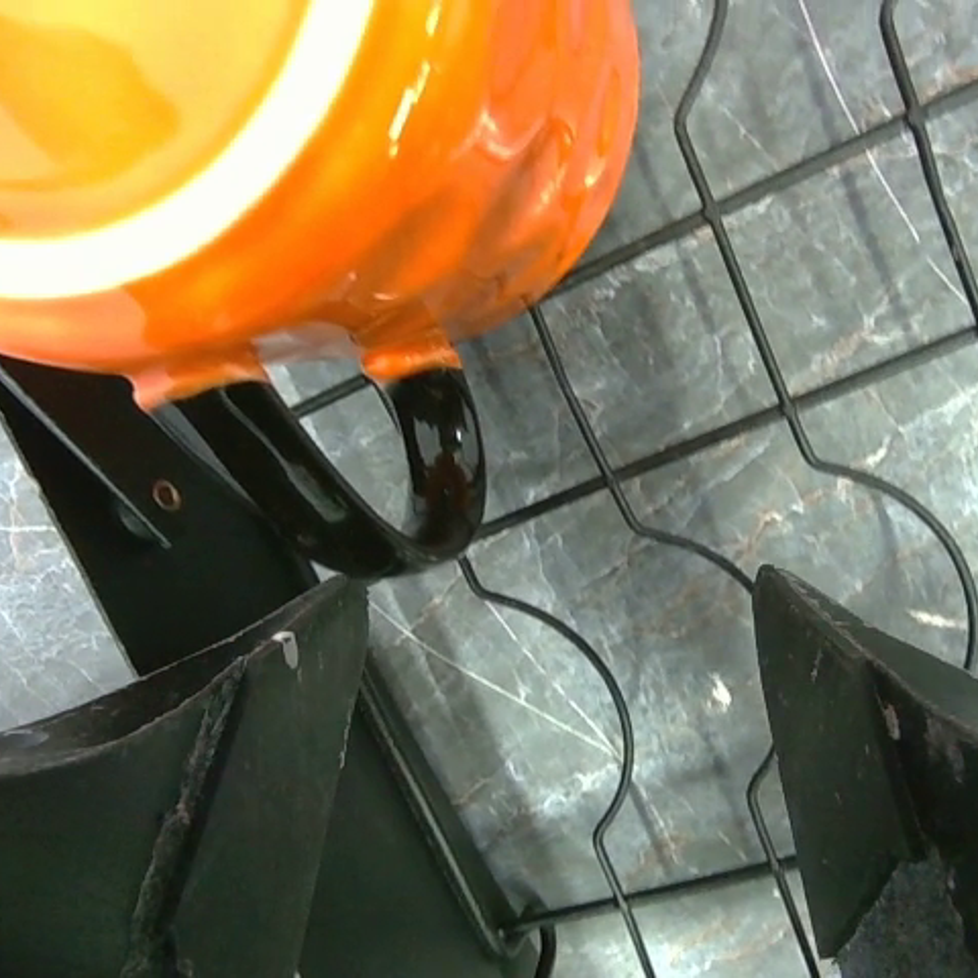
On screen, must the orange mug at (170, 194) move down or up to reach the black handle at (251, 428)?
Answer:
down
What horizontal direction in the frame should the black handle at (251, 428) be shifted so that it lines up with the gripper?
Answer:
right
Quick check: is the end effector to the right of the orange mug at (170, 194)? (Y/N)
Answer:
Y
